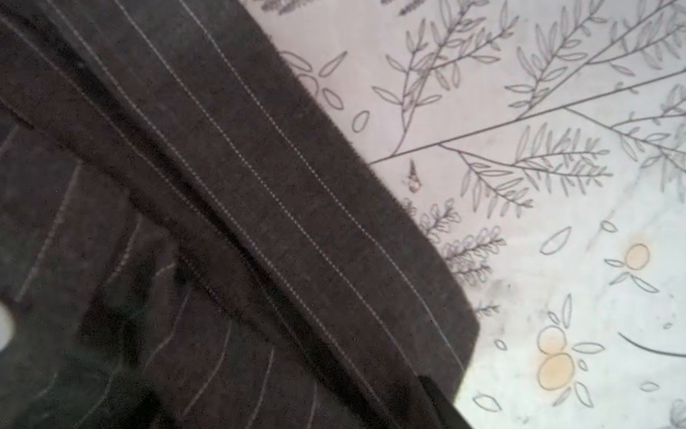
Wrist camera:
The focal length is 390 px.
(1) Looking at this photo, what's the depth of pixel (163,36) in cm? Digits only.
Solution: 8.6
(2) How far from the camera would you say pixel (597,385) is in cm? Digits only.
Solution: 14.2
(3) How far from pixel (597,385) is pixel (383,27) in cm? Digits only.
Solution: 12.7
(4) Does the gap between the lens and pixel (383,27) exceed 20 centimetres? Yes or no?
Solution: No
(5) How far away does pixel (617,344) sit from the point where this was shot in cm? Digits only.
Solution: 14.2
(6) How far off is pixel (632,287) from pixel (163,36) in cm? Digits only.
Solution: 15.7
(7) If I drew a straight line from pixel (617,344) to pixel (582,403), how long would it be in cm? Digits only.
Solution: 2.1
